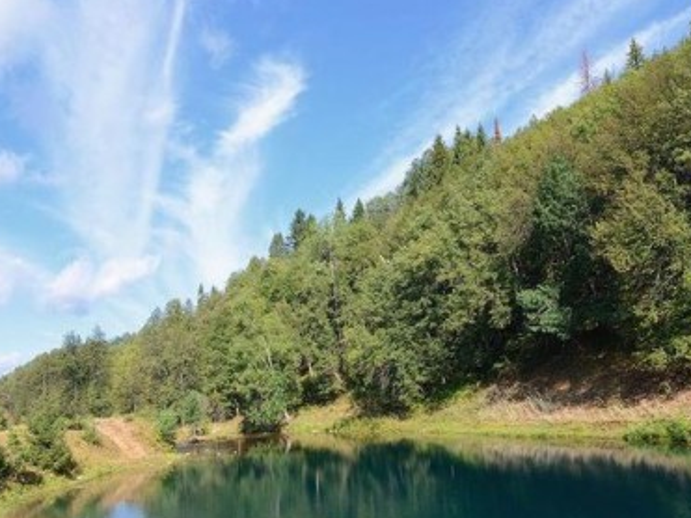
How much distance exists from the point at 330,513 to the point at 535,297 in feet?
122

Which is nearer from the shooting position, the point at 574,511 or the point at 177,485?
the point at 574,511

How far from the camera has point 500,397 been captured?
254 ft

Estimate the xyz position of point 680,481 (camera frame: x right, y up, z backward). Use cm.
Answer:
(1812, -1202, -3885)

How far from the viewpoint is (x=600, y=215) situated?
7112 cm

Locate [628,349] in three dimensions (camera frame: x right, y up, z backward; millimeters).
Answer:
(26548, -8465, -67591)

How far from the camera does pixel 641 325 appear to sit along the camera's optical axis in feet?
194

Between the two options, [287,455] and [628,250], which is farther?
[287,455]

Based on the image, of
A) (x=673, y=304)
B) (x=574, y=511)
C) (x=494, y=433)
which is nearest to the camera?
(x=574, y=511)

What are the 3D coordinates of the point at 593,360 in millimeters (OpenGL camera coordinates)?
(24344, -9965, -70864)

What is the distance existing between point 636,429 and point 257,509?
29151mm

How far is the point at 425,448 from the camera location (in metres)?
69.4

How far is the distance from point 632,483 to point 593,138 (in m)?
45.2

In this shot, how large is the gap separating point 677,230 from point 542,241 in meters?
19.7

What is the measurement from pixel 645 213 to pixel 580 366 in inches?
787

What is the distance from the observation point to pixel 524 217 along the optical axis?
7760 centimetres

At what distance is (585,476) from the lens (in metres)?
44.7

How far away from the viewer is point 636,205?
58.4 meters

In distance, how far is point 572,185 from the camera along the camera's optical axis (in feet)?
235

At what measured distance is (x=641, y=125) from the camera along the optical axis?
6567 centimetres

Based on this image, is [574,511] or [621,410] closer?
[574,511]

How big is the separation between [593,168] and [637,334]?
712 inches

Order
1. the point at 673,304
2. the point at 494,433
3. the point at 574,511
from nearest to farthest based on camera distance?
the point at 574,511
the point at 673,304
the point at 494,433
